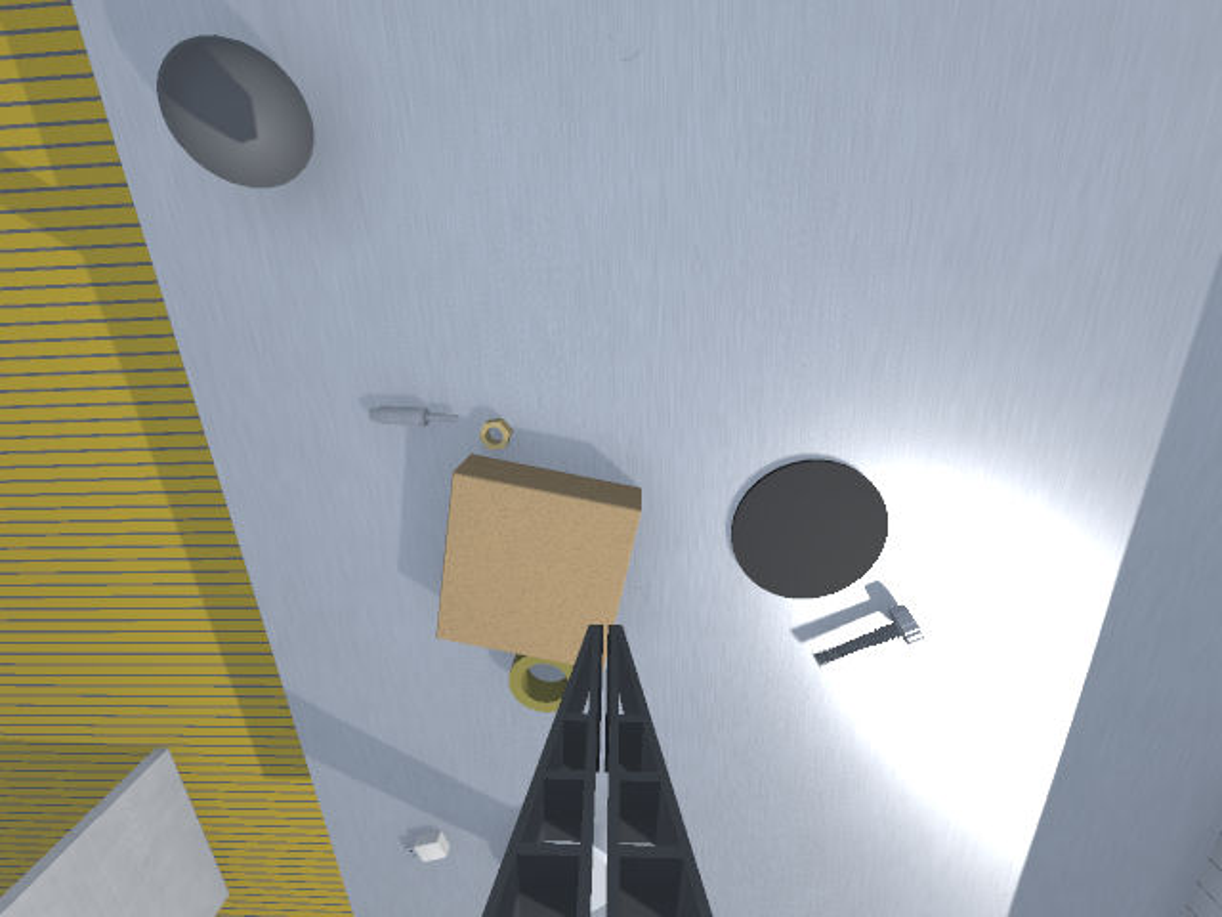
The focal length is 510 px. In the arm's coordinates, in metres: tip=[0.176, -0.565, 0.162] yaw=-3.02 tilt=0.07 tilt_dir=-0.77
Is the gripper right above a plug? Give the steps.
Plug: at (407, 415)
Going straight down, the gripper lands at: (624, 430)
Offset right in the image ~ -0.123 m
Offset up in the image ~ 0.007 m
Image right, in the arm's axes = (cos(yaw), sin(yaw)) = (cos(-3.02), sin(-3.02)) = (-0.993, -0.121)
Image up, in the arm's axes = (-sin(yaw), cos(yaw)) = (0.121, -0.993)
Move = offset right * image right + offset up * image up = -0.123 * (-0.993, -0.121) + 0.007 * (0.121, -0.993) = (0.123, 0.008) m
Goal = tip + move = (0.176, -0.565) + (0.123, 0.008) = (0.299, -0.557) m
Distance to move = sqrt(0.123**2 + 0.008**2) = 0.123 m
Lined up (within 0.02 m)? 0.123 >= 0.02, so no
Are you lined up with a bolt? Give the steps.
Bolt: at (877, 635)
Going straight down, the gripper lands at: (624, 430)
Offset right in the image ~ 0.163 m
Offset up in the image ~ -0.122 m
Image right, in the arm's axes = (cos(yaw), sin(yaw)) = (cos(-3.02), sin(-3.02)) = (-0.993, -0.121)
Image up, in the arm's axes = (-sin(yaw), cos(yaw)) = (0.121, -0.993)
Move = offset right * image right + offset up * image up = 0.163 * (-0.993, -0.121) + (-0.122) * (0.121, -0.993) = (-0.177, 0.101) m
Goal = tip + move = (0.176, -0.565) + (-0.177, 0.101) = (-0.001, -0.464) m
Distance to move = sqrt((-0.177)**2 + 0.101**2) = 0.204 m
Lined up (within 0.02 m)? 0.204 >= 0.02, so no
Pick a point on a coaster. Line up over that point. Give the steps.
Coaster: at (810, 530)
Going straight down, the gripper lands at: (624, 430)
Offset right in the image ~ 0.115 m
Offset up in the image ~ -0.056 m
Image right, in the arm's axes = (cos(yaw), sin(yaw)) = (cos(-3.02), sin(-3.02)) = (-0.993, -0.121)
Image up, in the arm's axes = (-sin(yaw), cos(yaw)) = (0.121, -0.993)
Move = offset right * image right + offset up * image up = 0.115 * (-0.993, -0.121) + (-0.056) * (0.121, -0.993) = (-0.121, 0.042) m
Goal = tip + move = (0.176, -0.565) + (-0.121, 0.042) = (0.055, -0.523) m
Distance to move = sqrt((-0.121)**2 + 0.042**2) = 0.128 m
Lined up already (within 0.02 m)? 0.128 >= 0.02, so no
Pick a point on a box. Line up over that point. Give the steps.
Box: at (533, 556)
Going straight down, the gripper lands at: (624, 430)
Offset right in the image ~ -0.047 m
Offset up in the image ~ -0.067 m
Image right, in the arm's axes = (cos(yaw), sin(yaw)) = (cos(-3.02), sin(-3.02)) = (-0.993, -0.121)
Image up, in the arm's axes = (-sin(yaw), cos(yaw)) = (0.121, -0.993)
Move = offset right * image right + offset up * image up = -0.047 * (-0.993, -0.121) + (-0.067) * (0.121, -0.993) = (0.039, 0.072) m
Goal = tip + move = (0.176, -0.565) + (0.039, 0.072) = (0.215, -0.493) m
Distance to move = sqrt(0.039**2 + 0.072**2) = 0.082 m
Lined up already (within 0.02 m)? 0.082 >= 0.02, so no
